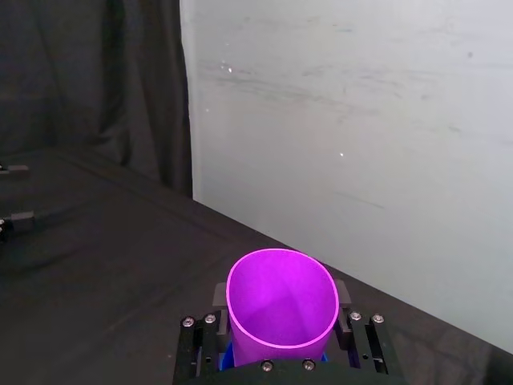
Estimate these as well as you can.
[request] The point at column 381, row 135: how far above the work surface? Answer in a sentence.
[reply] Relative to the work surface, the height of the point at column 381, row 135 is 99 millimetres.
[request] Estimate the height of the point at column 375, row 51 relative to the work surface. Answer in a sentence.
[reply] Relative to the work surface, the height of the point at column 375, row 51 is 242 millimetres.
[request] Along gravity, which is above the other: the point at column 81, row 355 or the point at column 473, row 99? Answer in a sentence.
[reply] Of the point at column 81, row 355 and the point at column 473, row 99, the point at column 473, row 99 is higher.
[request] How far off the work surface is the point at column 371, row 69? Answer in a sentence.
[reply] Relative to the work surface, the height of the point at column 371, row 69 is 212 millimetres.
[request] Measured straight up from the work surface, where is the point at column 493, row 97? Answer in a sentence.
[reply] Relative to the work surface, the height of the point at column 493, row 97 is 192 millimetres.
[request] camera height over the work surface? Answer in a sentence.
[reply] The lens's height over the work surface is 265 millimetres.
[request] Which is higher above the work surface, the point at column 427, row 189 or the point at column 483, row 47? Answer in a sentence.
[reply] Of the point at column 427, row 189 and the point at column 483, row 47, the point at column 483, row 47 is higher.
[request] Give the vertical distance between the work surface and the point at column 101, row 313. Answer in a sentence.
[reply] The point at column 101, row 313 is 0 millimetres above the work surface.
